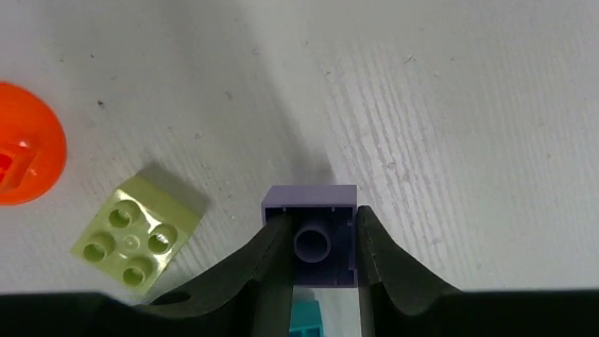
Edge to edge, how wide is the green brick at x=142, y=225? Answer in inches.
Probably around 1.2 inches.
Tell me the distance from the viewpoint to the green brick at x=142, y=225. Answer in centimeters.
Roughly 15.4 centimeters from the viewpoint.
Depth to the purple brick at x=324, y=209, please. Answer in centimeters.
14.2 centimeters or so.
